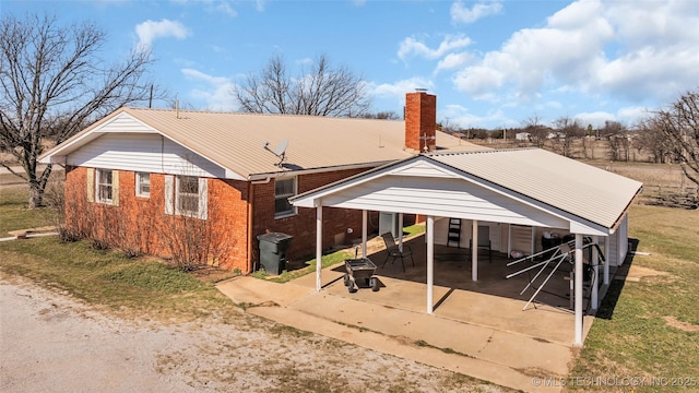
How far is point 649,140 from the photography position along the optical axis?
44281 millimetres

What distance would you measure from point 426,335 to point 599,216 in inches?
142

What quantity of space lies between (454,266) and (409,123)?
9099 millimetres

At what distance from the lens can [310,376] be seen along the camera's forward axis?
693 centimetres

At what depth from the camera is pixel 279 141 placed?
1518 centimetres

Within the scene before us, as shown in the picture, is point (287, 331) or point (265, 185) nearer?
point (287, 331)

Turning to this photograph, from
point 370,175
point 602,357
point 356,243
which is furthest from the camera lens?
point 356,243

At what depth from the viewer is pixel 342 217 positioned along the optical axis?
1609cm

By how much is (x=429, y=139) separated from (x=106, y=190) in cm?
1269

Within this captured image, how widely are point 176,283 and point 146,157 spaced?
180 inches

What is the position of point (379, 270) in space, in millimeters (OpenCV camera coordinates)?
(796, 1954, 12742)

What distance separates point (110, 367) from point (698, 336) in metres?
9.78

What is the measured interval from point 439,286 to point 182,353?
19.7 feet

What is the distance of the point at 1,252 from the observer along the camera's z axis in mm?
14328

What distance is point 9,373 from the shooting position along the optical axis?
271 inches

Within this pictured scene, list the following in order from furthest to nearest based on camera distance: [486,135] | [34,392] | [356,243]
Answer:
[486,135] → [356,243] → [34,392]

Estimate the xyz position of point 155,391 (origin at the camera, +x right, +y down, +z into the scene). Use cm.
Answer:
(-259, 260, 642)

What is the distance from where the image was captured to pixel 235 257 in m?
12.4

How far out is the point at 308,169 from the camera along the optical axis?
13.5 metres

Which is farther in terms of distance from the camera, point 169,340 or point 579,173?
point 579,173

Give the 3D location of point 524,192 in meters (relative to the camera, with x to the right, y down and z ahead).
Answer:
(3.04, -0.07, 8.33)

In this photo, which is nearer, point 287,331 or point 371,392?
point 371,392

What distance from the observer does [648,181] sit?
3434 cm
